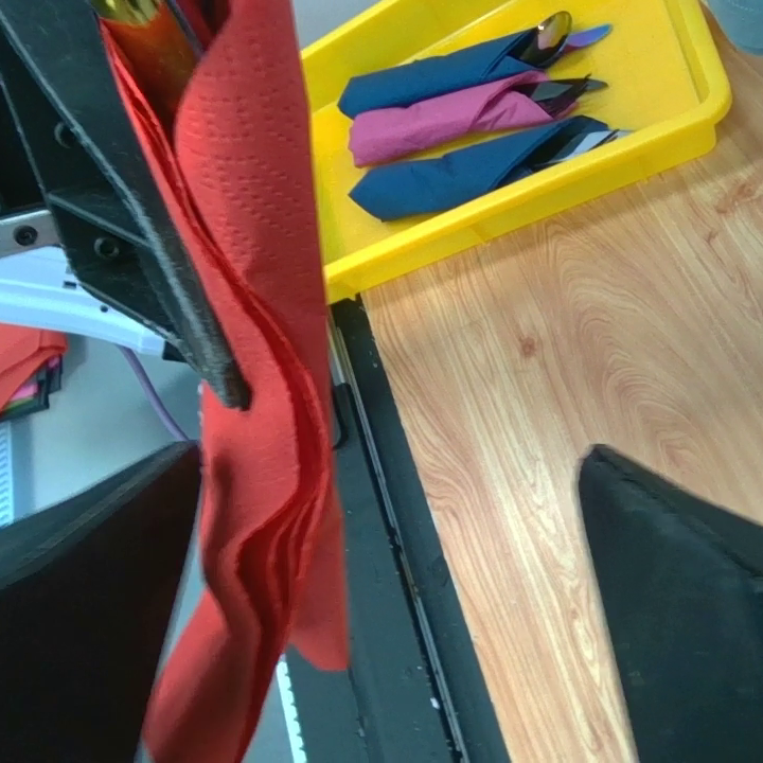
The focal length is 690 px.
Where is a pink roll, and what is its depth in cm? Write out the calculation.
Location: (398, 130)
Edge pixels: (349, 142), (531, 98)
Size in the image = sqrt((531 - 349)^2 + (142 - 98)^2) = 187 px
Physical size: about 16.1 cm
Distance from the camera = focal length * physical size / size in the image = 690 * 16.1 / 187 = 59.4 cm
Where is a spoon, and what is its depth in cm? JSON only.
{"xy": [539, 49], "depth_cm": 54.3}
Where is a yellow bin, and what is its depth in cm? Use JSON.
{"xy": [657, 65], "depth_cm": 50.3}
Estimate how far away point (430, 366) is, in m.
0.543
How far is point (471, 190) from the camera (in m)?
0.532
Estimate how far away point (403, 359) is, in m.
0.558
